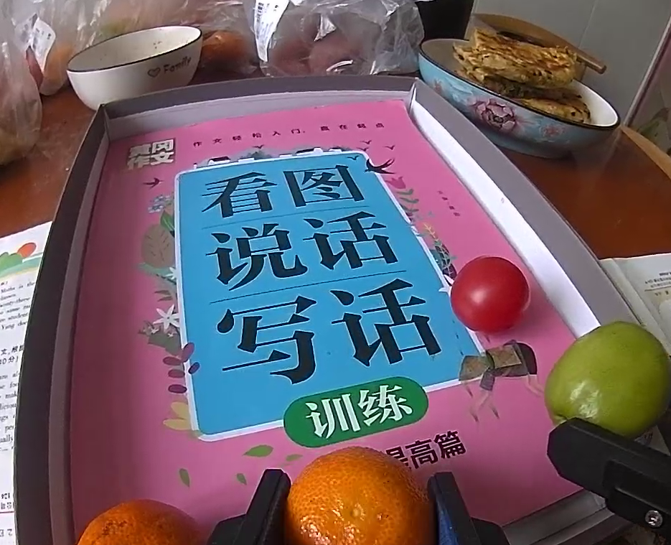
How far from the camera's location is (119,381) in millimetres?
147

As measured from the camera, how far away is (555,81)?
0.299m

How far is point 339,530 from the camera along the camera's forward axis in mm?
86

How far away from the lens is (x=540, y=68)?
30.0 centimetres

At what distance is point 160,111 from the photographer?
0.273 metres

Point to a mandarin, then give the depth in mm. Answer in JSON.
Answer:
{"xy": [358, 520], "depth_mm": 87}

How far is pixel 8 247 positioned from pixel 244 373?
0.183 m

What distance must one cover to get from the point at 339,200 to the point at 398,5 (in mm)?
181

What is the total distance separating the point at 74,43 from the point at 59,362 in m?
0.338

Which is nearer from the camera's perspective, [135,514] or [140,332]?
[135,514]

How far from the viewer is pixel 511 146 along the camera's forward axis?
0.326 metres

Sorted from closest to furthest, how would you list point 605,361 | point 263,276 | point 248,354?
1. point 605,361
2. point 248,354
3. point 263,276

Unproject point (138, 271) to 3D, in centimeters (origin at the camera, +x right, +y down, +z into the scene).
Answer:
(-8.9, -0.4, 18.7)

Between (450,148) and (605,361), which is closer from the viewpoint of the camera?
(605,361)

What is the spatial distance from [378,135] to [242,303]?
0.168 metres

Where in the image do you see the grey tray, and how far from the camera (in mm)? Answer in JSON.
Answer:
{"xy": [57, 279], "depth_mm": 158}

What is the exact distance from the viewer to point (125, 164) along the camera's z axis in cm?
25.1

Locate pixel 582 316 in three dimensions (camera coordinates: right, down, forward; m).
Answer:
(0.113, 0.016, 0.180)

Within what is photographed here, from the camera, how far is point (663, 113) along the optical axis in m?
1.317
